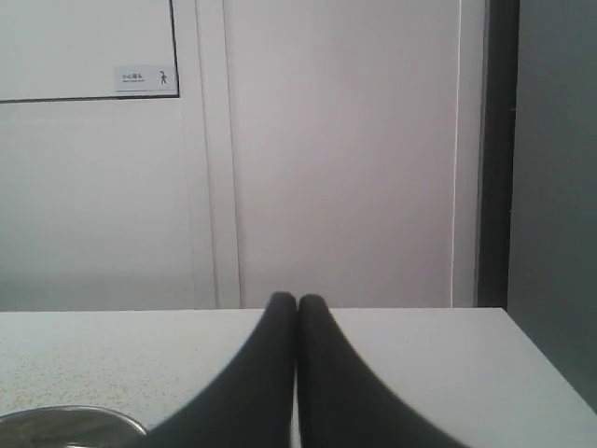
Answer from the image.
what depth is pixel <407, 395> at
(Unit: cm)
51.8
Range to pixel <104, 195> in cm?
105.4
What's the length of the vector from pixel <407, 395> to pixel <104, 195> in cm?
81.0
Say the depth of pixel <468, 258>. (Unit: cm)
103.2
